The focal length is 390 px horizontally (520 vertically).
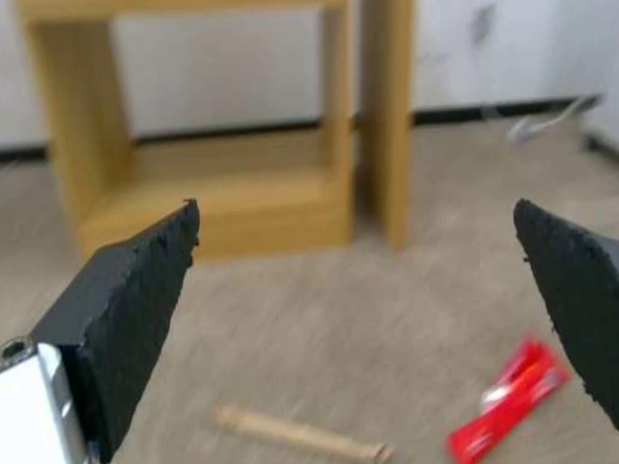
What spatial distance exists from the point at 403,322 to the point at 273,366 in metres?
0.247

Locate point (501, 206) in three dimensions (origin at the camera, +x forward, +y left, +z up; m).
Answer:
(1.021, -0.520, 0.052)

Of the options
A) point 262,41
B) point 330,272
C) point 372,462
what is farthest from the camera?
point 262,41

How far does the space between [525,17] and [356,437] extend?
1406mm

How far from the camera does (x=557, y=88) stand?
152.6 centimetres

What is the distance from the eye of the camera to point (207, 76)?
135.4 cm

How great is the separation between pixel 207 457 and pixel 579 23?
1703 millimetres

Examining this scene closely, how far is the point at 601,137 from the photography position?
1.183 metres

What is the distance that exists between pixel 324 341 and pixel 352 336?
51mm

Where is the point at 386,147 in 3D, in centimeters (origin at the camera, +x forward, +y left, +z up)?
(84.3, -17.1, 14.0)

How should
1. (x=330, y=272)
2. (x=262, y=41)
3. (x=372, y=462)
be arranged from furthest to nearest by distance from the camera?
(x=262, y=41)
(x=330, y=272)
(x=372, y=462)

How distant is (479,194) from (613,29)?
964 mm

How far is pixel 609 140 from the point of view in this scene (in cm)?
115.5

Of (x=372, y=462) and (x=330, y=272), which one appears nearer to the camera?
(x=372, y=462)

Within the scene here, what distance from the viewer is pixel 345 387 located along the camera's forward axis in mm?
624

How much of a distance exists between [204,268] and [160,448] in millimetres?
346

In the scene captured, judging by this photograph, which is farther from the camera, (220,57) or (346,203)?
(220,57)

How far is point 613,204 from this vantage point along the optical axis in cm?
100.1

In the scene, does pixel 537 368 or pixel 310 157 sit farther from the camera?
pixel 310 157

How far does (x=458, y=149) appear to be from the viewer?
1328 mm

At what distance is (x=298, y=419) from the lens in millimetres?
589

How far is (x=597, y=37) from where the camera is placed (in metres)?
1.460

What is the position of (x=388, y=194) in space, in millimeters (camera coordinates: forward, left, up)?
(863, -178, 63)
